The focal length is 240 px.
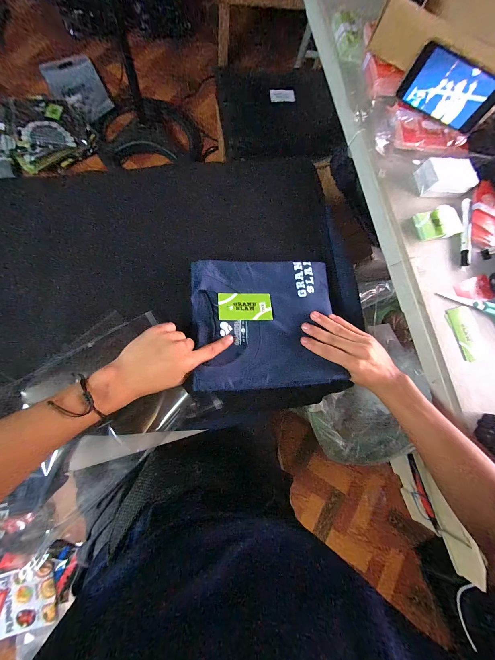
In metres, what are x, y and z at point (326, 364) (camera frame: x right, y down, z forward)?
(0.130, 0.056, 0.396)

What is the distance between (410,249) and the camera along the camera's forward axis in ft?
1.411

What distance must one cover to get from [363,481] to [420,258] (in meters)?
1.014

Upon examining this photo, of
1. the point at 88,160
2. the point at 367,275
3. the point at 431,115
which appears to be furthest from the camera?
the point at 88,160

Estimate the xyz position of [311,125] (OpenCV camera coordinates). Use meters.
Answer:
(0.223, -0.708, 0.835)

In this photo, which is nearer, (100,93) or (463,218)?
(463,218)

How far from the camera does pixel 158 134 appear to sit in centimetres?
117.8

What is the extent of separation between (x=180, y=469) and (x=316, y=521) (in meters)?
0.900

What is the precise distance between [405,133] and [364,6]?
266mm

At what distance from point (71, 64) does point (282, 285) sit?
175.0cm

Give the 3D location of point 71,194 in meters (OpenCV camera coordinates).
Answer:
(-0.856, -0.659, 1.172)

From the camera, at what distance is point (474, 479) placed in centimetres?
31.1

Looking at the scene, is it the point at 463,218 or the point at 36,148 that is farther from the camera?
the point at 36,148

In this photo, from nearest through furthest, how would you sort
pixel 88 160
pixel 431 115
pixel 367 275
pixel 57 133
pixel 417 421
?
pixel 417 421 < pixel 431 115 < pixel 367 275 < pixel 57 133 < pixel 88 160

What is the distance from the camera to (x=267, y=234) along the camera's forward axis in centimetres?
102.9

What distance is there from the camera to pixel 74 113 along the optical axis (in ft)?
3.577

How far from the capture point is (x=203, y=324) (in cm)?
39.2

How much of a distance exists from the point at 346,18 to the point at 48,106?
123.8 cm

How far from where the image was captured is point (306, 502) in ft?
3.362

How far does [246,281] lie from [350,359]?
0.213 metres

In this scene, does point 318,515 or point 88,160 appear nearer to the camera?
point 318,515

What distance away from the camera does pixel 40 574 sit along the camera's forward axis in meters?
0.812

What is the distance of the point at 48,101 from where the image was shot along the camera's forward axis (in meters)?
1.036
